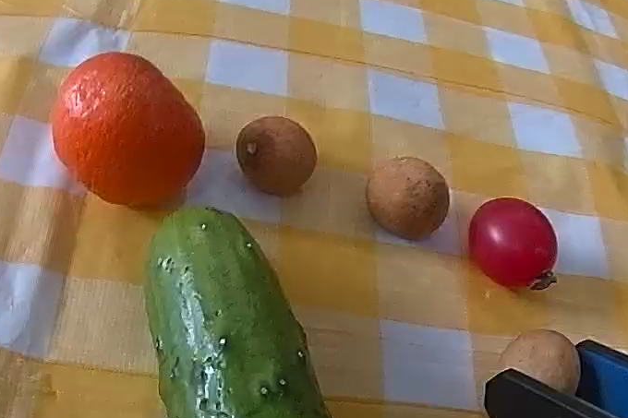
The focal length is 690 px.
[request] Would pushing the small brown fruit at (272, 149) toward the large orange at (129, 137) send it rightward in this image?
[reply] no
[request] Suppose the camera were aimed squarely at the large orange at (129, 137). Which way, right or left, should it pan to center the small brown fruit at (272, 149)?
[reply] right
